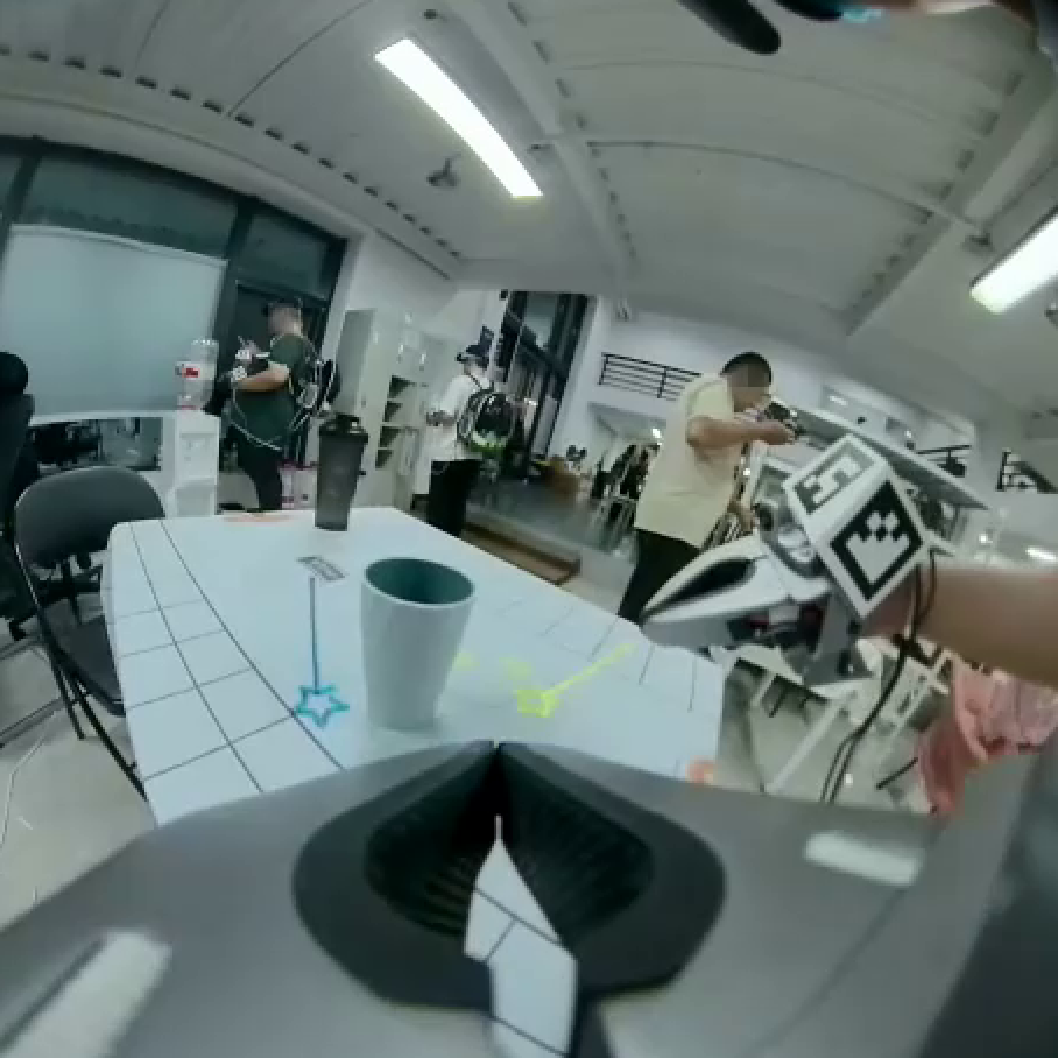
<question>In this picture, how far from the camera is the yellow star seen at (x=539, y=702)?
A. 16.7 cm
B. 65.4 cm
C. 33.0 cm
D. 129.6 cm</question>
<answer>C. 33.0 cm</answer>
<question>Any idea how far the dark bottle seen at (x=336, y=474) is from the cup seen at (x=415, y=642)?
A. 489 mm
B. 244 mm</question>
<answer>A. 489 mm</answer>
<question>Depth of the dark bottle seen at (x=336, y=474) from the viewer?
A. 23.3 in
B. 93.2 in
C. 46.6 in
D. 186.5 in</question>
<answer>A. 23.3 in</answer>
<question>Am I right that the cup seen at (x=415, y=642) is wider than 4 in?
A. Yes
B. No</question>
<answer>B. No</answer>
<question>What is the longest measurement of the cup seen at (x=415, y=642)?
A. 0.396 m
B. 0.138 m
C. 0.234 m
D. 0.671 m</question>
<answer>B. 0.138 m</answer>
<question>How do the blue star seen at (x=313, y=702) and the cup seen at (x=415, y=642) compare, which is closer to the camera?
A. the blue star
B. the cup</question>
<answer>B. the cup</answer>
